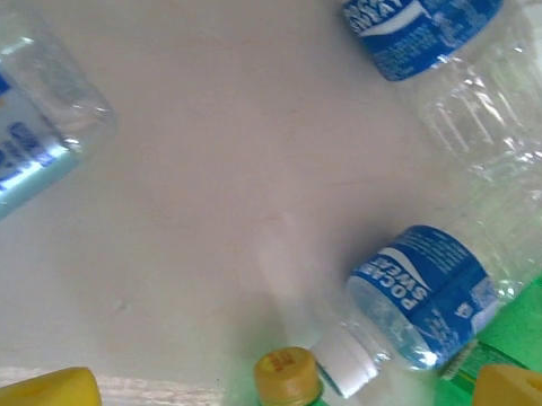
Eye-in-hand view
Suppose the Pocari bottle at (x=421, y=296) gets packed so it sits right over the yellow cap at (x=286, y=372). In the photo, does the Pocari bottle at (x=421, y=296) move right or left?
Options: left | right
left
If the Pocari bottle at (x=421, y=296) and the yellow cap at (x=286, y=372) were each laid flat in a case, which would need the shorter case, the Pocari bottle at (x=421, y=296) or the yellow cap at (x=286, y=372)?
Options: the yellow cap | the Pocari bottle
the yellow cap
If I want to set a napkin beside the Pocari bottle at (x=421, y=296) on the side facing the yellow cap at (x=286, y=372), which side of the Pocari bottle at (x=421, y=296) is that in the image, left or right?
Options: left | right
left
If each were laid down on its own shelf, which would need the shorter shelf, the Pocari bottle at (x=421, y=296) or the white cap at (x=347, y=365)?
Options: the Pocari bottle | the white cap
the white cap
